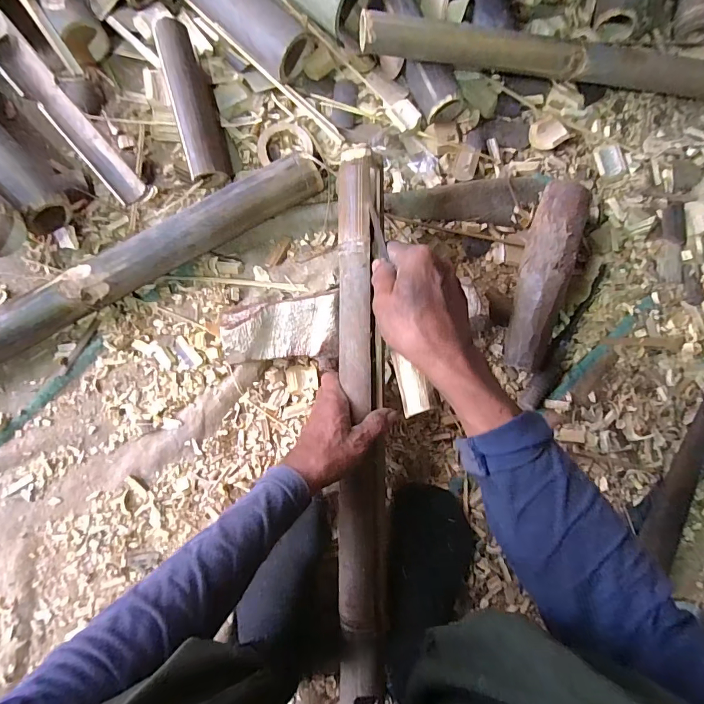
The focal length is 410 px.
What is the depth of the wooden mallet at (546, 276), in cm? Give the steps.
Edges: (572, 180), (518, 371)
Actual size ≈ 26.8 cm
Size in the image = √((572 − 518)² + (371 − 180)²) = 198 px
Distance = focal length × actual size / size in the image = 410 × 26.8 / 198 = 55.5 cm
